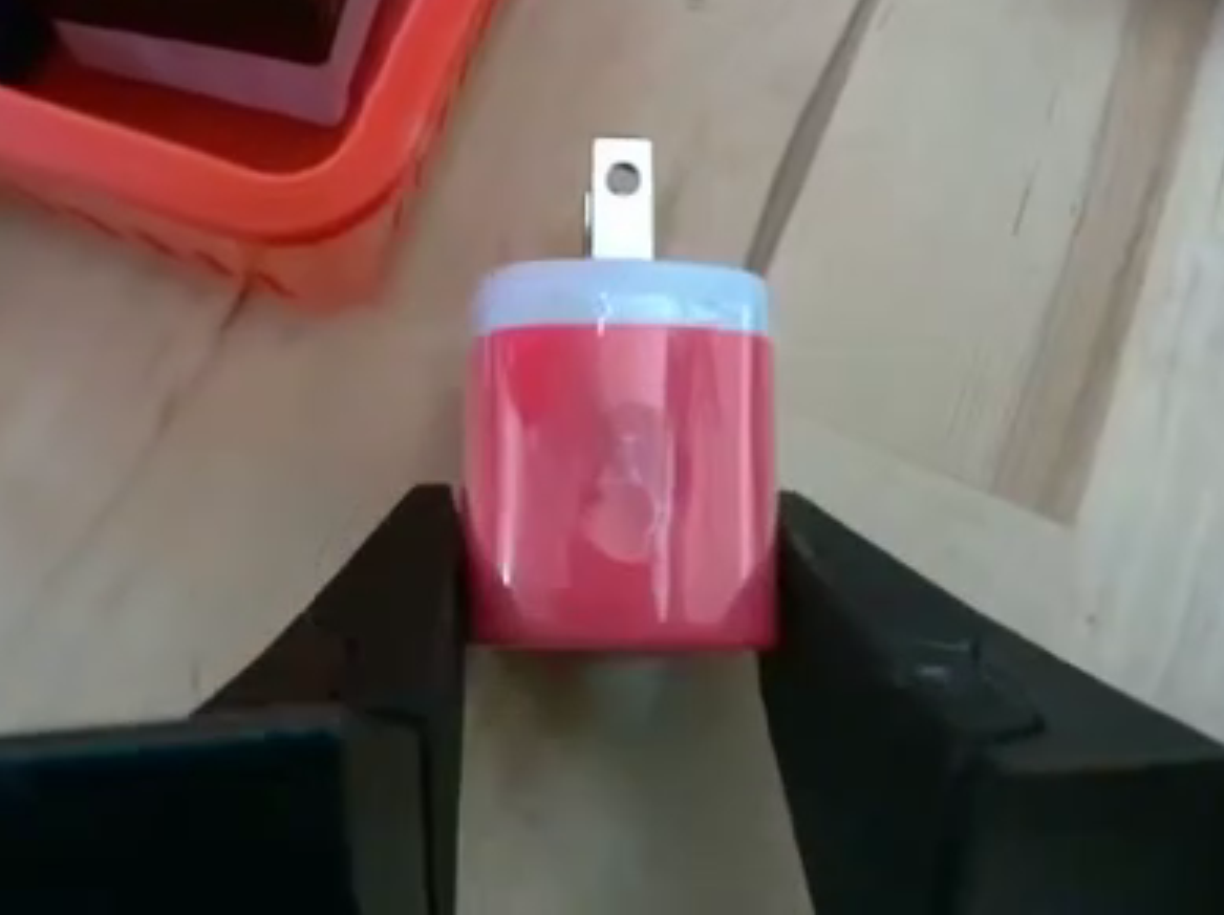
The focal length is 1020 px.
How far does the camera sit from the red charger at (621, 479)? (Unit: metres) about 0.090 m
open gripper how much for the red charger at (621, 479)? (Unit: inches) about 1.1 in
